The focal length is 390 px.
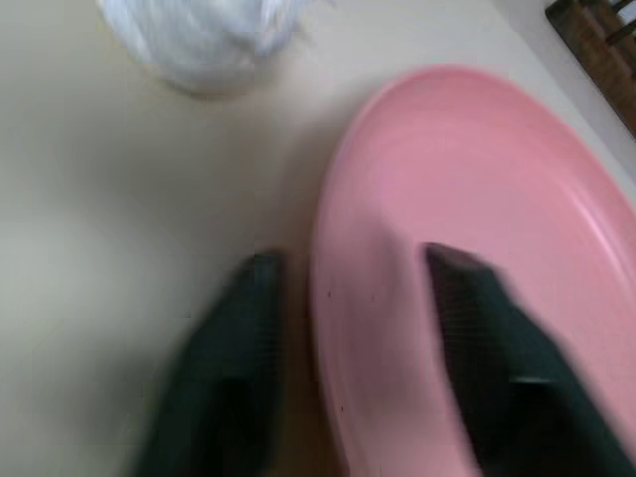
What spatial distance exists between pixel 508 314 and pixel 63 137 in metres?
0.104

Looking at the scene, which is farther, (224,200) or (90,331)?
(224,200)

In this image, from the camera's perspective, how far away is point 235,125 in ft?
0.383

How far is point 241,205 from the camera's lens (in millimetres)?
109

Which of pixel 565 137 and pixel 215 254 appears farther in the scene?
pixel 565 137

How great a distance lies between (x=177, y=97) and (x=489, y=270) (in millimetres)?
93

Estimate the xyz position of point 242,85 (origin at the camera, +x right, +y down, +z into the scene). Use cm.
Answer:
(-2.2, -4.7, 12.2)

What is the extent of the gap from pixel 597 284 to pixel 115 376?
21.3cm

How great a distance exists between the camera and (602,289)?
0.631 feet

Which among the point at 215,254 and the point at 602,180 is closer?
the point at 215,254

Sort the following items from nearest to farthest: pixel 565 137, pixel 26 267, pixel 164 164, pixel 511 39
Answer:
pixel 26 267 → pixel 164 164 → pixel 565 137 → pixel 511 39

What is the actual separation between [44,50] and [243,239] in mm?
68

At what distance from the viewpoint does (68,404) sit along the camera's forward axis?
74 millimetres

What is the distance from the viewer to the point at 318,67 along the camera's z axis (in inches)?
5.63

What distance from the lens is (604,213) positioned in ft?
0.656

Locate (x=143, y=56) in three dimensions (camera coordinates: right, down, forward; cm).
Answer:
(-4.7, -5.0, 10.8)

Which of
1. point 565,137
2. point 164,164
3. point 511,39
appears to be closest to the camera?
point 164,164

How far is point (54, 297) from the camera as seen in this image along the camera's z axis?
80 millimetres

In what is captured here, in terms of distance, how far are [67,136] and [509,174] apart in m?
0.176

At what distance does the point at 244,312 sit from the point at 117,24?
0.087 m

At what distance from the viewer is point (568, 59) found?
12.63 inches

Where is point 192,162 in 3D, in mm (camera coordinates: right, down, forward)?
(-33, -20, 107)

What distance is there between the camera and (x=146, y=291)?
0.089 m
